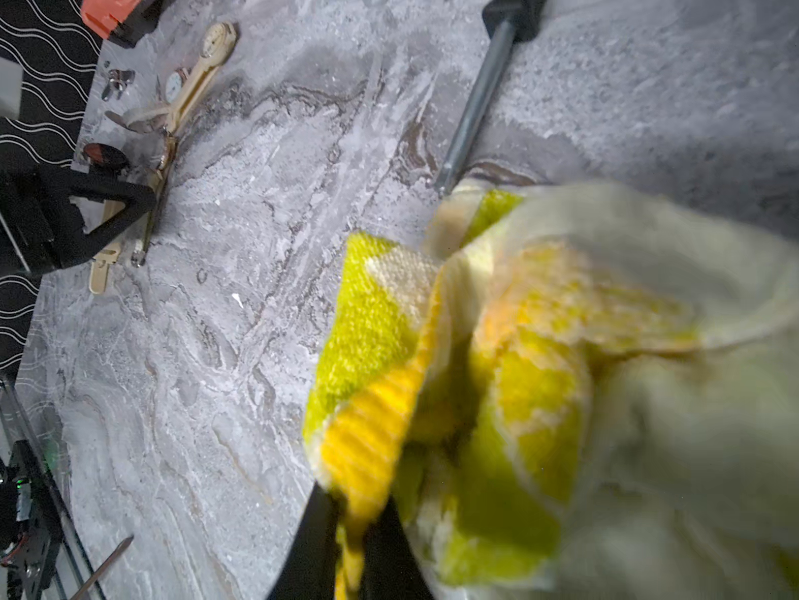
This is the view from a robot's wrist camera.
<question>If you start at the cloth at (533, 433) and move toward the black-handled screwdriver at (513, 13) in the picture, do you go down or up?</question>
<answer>up</answer>
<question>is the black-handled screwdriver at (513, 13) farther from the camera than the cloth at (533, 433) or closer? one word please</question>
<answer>farther</answer>
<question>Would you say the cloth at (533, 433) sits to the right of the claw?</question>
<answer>Yes</answer>
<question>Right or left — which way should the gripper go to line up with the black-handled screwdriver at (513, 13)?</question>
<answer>right</answer>
